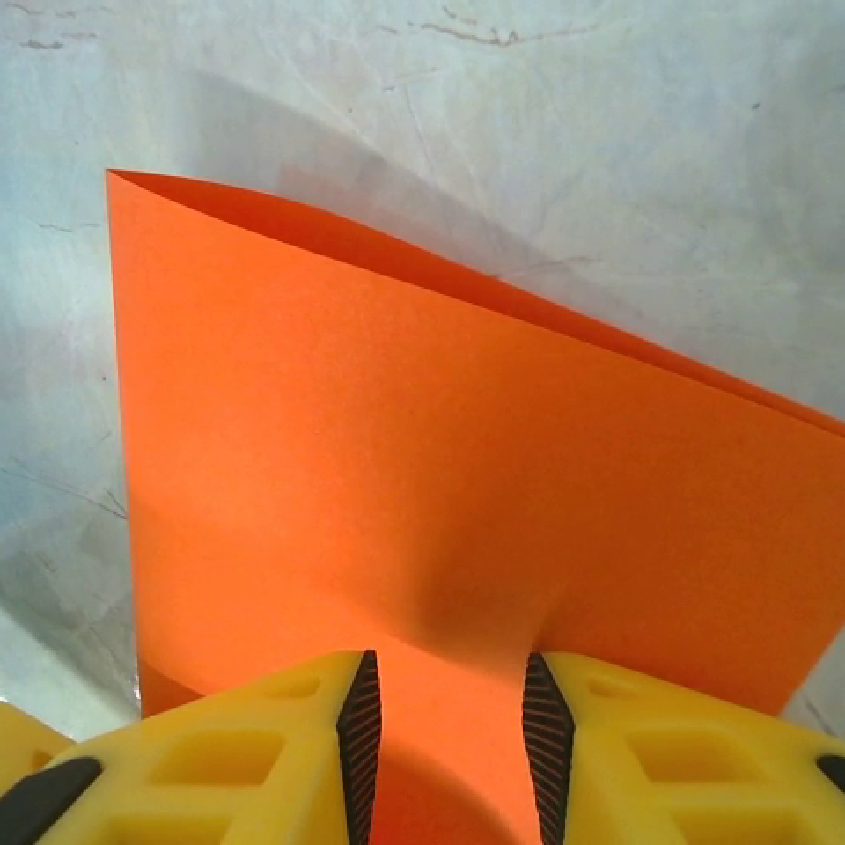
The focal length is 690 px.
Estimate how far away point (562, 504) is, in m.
0.077
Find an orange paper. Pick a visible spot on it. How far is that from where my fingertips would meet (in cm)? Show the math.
Where the fingertips would meet: pixel (455, 685), depth ≈ 9.3 cm
Orange paper: pixel (391, 453), depth ≈ 8.5 cm
Forward = object depth − fingertip depth = 8.5 − 9.3 = -0.8 cm
Right of the fingertips ≈ -0.8 cm
Down from the fingertips ≈ -3.2 cm
Total distance = √(forward² + right² + down²) = √((-0.8)² + (-0.8)² + (-3.2)²) = 3.4 cm
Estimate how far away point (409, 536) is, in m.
0.088
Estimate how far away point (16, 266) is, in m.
0.124
